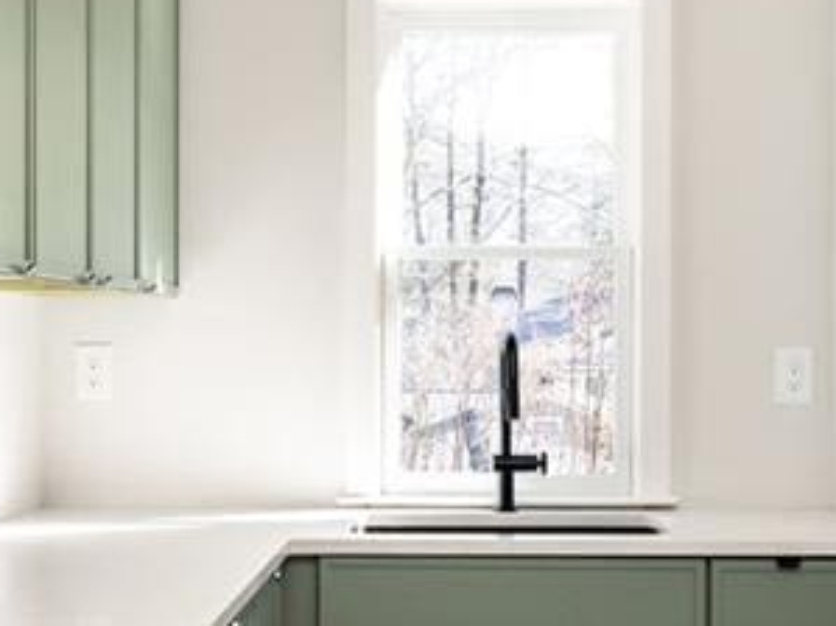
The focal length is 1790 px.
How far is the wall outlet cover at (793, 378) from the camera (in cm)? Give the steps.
Opposite edges: (793, 346), (793, 409)
True span: about 14.4 cm
Span in pixels = 409 - 346 = 63 px
Depth = focal length * true span / span in pixels = 1790 * 14.4 / 63 = 409.1 cm
